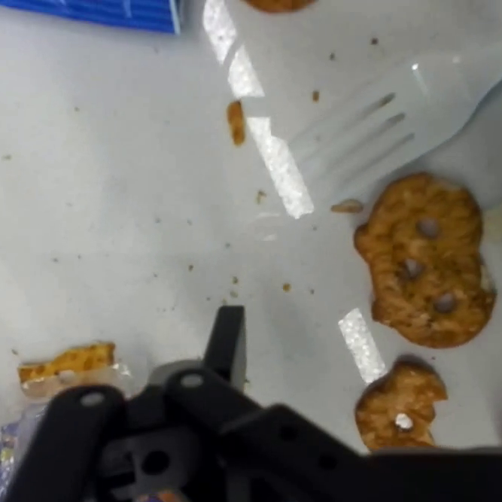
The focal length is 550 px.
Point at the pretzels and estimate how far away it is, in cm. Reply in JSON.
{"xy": [403, 300], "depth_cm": 18.5}
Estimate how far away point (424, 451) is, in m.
0.10
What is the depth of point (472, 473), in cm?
9.1
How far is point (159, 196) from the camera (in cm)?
18.6
